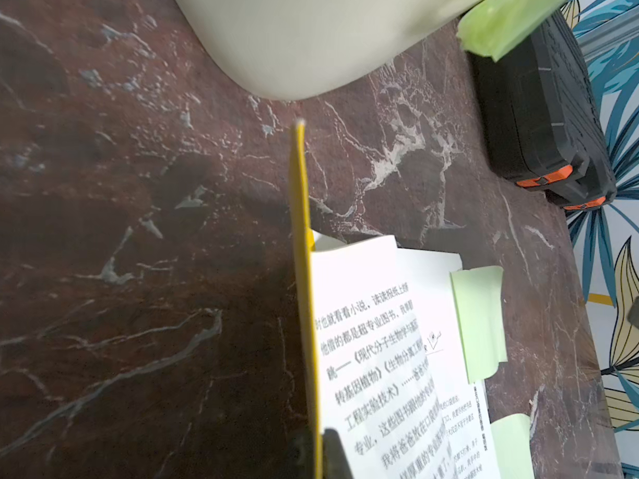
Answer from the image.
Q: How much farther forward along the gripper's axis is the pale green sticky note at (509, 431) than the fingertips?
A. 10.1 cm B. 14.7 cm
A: B
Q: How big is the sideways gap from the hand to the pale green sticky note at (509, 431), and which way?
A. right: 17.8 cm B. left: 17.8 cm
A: A
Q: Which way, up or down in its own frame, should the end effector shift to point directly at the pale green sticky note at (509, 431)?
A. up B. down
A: B
